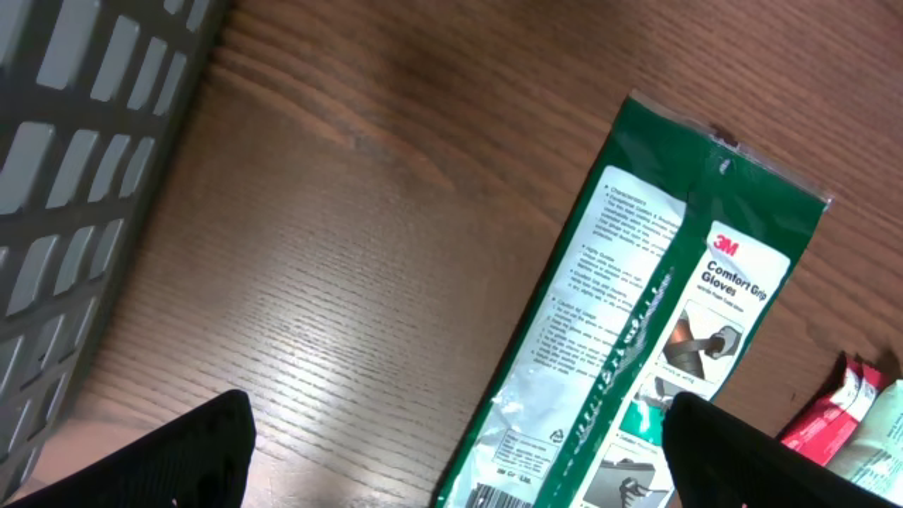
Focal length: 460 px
To line up with the glove pack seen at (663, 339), the gripper must shift right.
